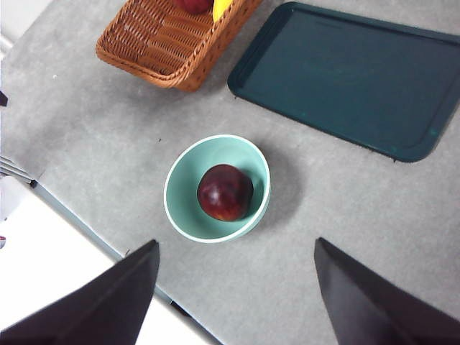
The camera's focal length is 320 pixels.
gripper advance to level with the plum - 19.7 cm
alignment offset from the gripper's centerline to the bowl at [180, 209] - left 6.3 cm and down 10.1 cm
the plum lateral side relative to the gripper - left
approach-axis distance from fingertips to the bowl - 22.3 cm
